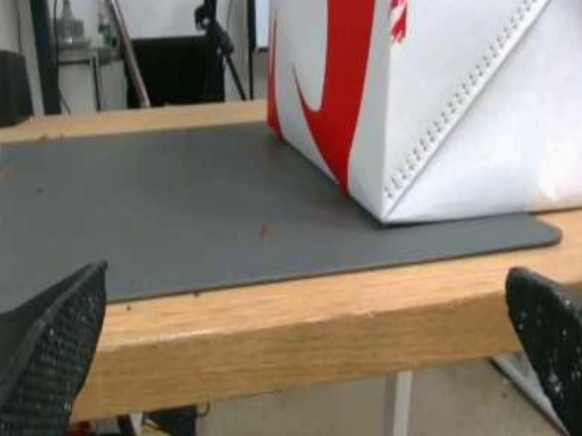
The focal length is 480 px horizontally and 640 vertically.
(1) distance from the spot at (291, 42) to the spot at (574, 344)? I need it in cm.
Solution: 27.9 centimetres
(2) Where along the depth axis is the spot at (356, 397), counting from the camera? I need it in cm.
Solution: 152.2 centimetres
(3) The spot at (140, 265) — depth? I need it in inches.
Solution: 8.1 inches
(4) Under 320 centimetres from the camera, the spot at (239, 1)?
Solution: yes
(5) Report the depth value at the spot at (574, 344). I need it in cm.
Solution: 9.7 centimetres
